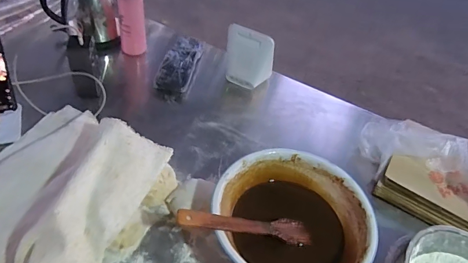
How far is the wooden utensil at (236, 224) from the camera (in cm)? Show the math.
Edge pixels: (177, 212), (310, 235)
Physical span ~ 20.9 cm
Span in the image = sqrt((310 - 177)**2 + (235 - 212)**2) = 135 px
Focal length ~ 360 px
Distance = focal length * physical span / span in the image = 360 * 20.9 / 135 = 55.7 cm
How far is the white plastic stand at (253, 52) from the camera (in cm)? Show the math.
Edge pixels: (250, 29), (250, 89)
Physical span ~ 14.2 cm
Span in the image = 89 - 29 = 60 px
Distance = focal length * physical span / span in the image = 360 * 14.2 / 60 = 85.2 cm
